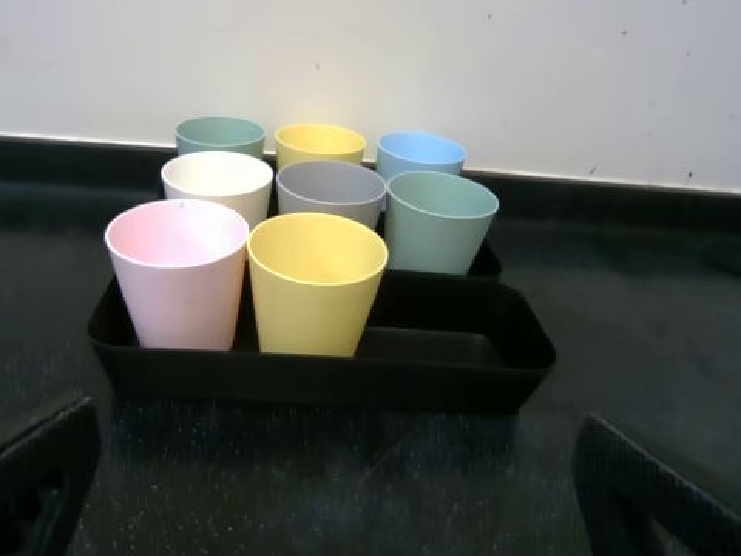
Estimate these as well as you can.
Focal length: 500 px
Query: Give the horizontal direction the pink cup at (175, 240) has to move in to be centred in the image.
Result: right
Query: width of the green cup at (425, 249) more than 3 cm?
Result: yes
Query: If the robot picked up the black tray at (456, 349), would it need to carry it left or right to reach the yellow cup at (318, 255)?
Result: left
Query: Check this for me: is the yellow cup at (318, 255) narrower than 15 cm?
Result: yes
